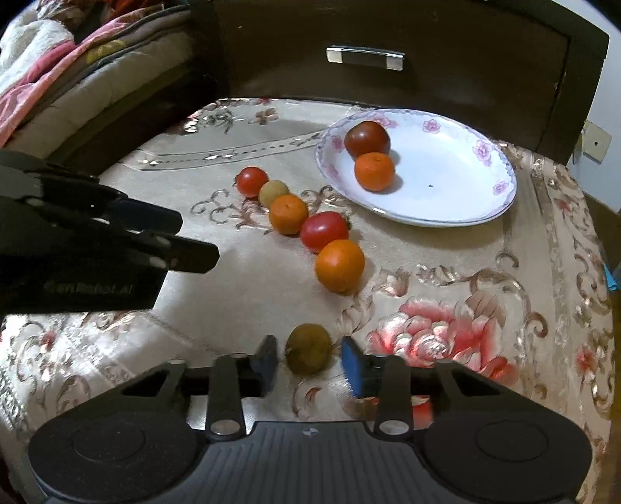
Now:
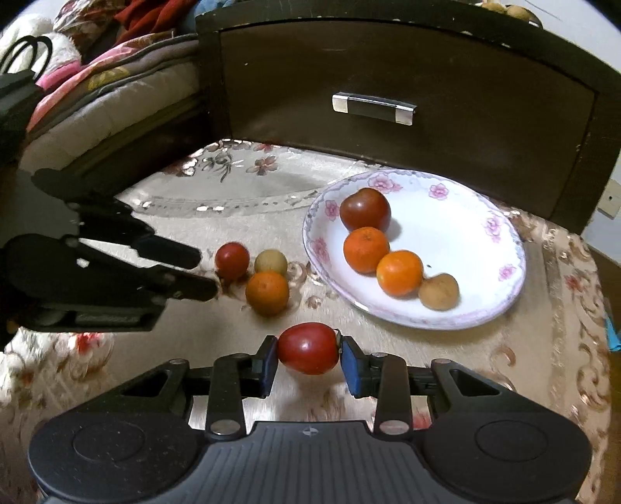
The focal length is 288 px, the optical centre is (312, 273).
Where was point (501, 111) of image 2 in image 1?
[482, 55]
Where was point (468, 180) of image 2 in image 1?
[456, 117]
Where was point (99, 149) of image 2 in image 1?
[102, 117]
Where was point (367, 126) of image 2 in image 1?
[360, 74]
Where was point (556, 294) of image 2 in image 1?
[548, 212]
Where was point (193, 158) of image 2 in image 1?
[193, 118]
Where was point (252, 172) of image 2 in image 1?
[255, 123]
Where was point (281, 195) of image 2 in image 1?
[286, 139]
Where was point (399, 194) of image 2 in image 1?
[396, 130]
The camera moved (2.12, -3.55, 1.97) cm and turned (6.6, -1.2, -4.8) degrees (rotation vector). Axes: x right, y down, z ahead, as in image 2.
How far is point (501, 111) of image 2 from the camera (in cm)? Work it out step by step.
In image 1: (482, 55)
Lens distortion: too large to triangulate
Depth by eye: about 19.7 cm
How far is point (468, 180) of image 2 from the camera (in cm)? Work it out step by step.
In image 1: (456, 117)
Lens distortion: too large to triangulate
Depth by eye: about 26.5 cm
